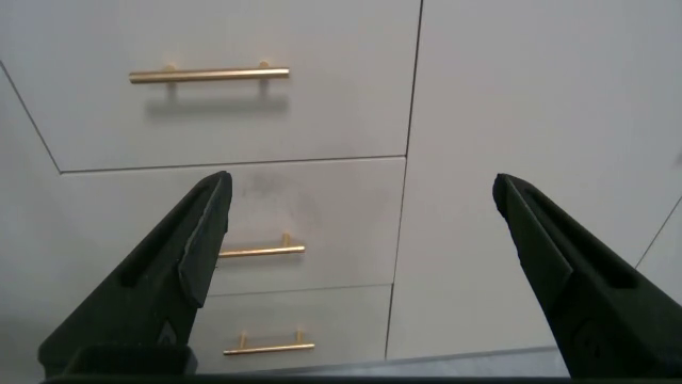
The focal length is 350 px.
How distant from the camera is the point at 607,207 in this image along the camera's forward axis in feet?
1.74

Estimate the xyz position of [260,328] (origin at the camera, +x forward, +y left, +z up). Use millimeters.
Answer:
(619, 141, -246)

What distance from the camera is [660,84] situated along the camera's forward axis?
42.5 cm

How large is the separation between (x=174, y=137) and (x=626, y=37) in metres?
0.52

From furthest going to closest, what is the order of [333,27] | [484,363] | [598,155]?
[484,363], [598,155], [333,27]

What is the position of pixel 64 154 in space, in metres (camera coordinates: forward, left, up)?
(0.381, 0.303, 0.039)

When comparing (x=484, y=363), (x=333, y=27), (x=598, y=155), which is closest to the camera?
(x=333, y=27)

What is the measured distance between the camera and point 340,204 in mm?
475

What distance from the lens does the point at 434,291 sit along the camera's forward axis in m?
0.61

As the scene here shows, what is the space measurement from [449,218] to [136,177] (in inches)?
16.43

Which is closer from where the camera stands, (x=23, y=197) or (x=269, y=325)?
(x=23, y=197)

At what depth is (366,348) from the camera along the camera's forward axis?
0.69 m

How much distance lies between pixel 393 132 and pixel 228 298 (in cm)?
37.7

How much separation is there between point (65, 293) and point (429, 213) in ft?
1.83

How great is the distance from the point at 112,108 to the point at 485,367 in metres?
0.79

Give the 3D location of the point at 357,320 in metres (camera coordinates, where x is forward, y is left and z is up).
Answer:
(0.630, -0.032, -0.236)

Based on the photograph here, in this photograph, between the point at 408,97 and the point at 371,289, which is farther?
the point at 371,289

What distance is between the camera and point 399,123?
1.357 ft

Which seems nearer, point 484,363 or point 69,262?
point 69,262

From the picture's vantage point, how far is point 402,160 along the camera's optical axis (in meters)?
0.45

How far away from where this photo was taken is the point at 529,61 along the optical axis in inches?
15.30

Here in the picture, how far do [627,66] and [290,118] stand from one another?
0.40 m

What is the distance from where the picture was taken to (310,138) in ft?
1.35
